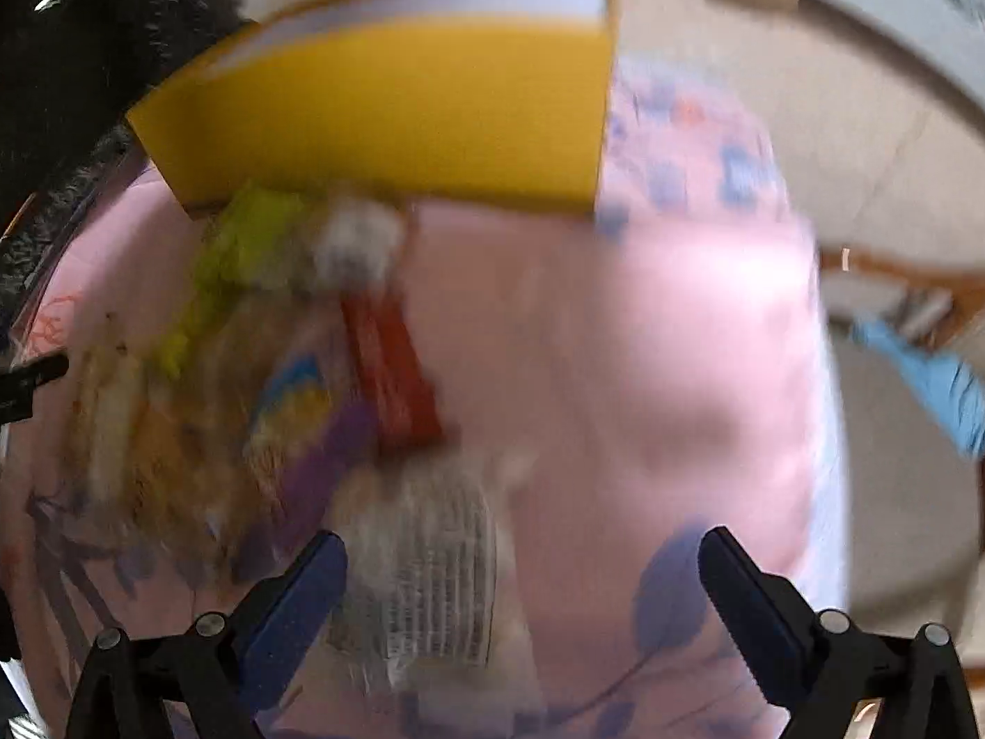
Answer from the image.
Tell me the distance from the viewpoint to the yellow box @ column 402, row 109. Give it in centimetres. Write numbers in words.
Answer:
fifteen centimetres
how far away is the whitish printed packet @ column 439, row 583 from the red packet @ column 389, row 366
Give it in centimetres. Write numbers in words.
Answer:
nine centimetres
Is the red packet @ column 389, row 366 small enough across to fit a 5 centimetres opening? Answer yes or no.
Answer:
yes
